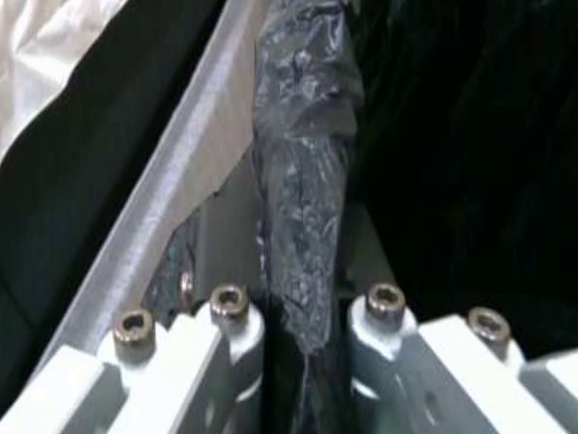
Camera distance of the trash bin @ (507, 65), in cm?

18.2 centimetres

Report the depth value at the spot at pixel (92, 323). Report lengths in cm.

41.5 centimetres

Can you tell how far the spot at pixel (145, 179) is from the camera, in cm?

52.4 centimetres

For the spot at pixel (255, 264) and the spot at pixel (81, 226), whose distance to the camera is larger?

The spot at pixel (81, 226)

Depth-wise, the spot at pixel (455, 345) or the spot at pixel (178, 90): which comes first?

The spot at pixel (455, 345)

